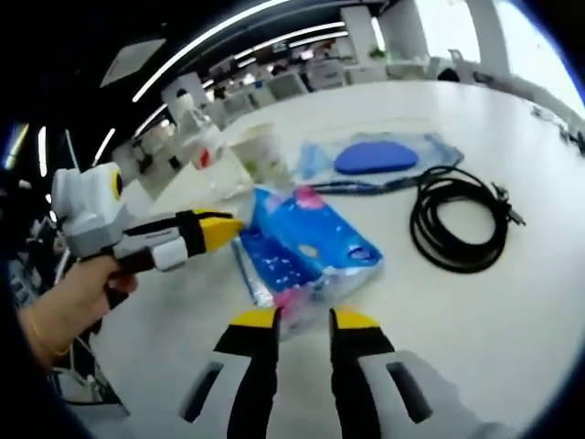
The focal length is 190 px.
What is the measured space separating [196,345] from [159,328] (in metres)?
0.07

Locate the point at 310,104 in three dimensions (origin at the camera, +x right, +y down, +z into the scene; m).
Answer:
(0.031, -0.417, 0.594)

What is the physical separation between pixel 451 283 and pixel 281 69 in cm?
251.8

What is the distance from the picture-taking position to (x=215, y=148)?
239 millimetres

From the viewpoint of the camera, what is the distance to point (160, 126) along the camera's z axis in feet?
11.16

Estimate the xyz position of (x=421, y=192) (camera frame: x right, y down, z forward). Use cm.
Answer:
(12.0, -3.0, 16.5)

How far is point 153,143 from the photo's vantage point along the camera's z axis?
11.274 feet

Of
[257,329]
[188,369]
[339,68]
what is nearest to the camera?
[257,329]

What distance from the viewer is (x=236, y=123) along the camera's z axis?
82.4cm

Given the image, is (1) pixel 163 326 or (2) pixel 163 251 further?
(1) pixel 163 326

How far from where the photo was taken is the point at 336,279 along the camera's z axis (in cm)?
12.9

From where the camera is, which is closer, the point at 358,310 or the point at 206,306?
the point at 358,310

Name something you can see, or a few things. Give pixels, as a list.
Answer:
- white tabletop (512, 302)

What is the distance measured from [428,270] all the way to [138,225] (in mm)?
263

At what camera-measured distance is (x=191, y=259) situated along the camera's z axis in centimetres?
22.1

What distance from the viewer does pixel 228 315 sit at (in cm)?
15.1

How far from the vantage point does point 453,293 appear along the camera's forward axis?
0.336 feet

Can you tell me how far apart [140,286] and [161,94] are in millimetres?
5698
